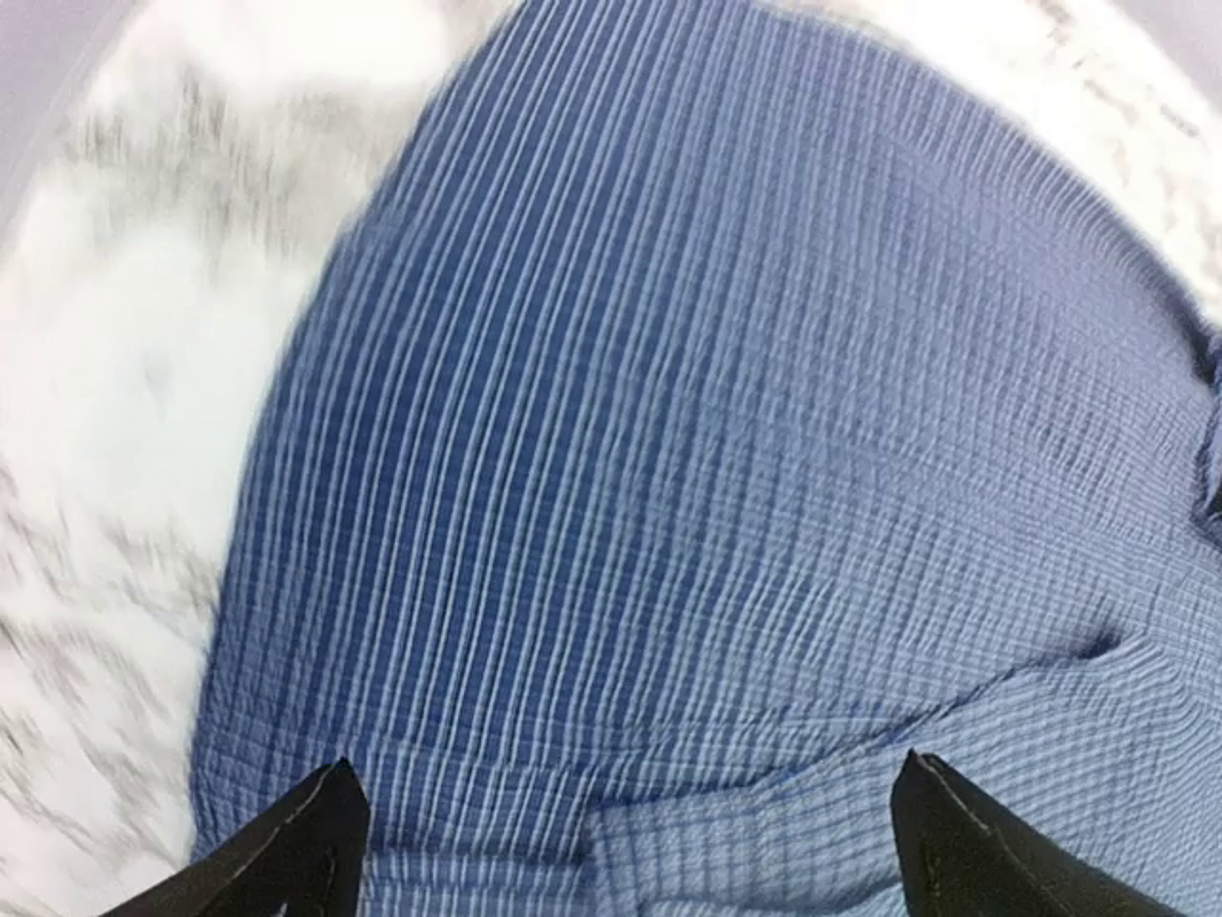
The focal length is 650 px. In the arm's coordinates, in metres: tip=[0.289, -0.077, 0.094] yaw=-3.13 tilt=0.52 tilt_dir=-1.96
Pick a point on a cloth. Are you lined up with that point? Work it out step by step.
Cloth: at (736, 425)
Where the gripper would land: (566, 674)
Offset right in the picture: about 0.054 m
Offset up in the picture: about 0.070 m
Picture right, in the arm's axes = (cos(yaw), sin(yaw)) = (cos(-3.13), sin(-3.13)) = (-1.000, -0.012)
Picture up, in the arm's axes = (-sin(yaw), cos(yaw)) = (0.012, -1.000)
Move = offset right * picture right + offset up * picture up = 0.054 * (-1.000, -0.012) + 0.070 * (0.012, -1.000) = (-0.053, -0.071) m
New position = tip + move = (0.289, -0.077) + (-0.053, -0.071) = (0.236, -0.148) m
Distance to move = sqrt((-0.053)^2 + (-0.071)^2) = 0.089 m
Lined up (within 0.02 m)? 0.089 >= 0.02, so no
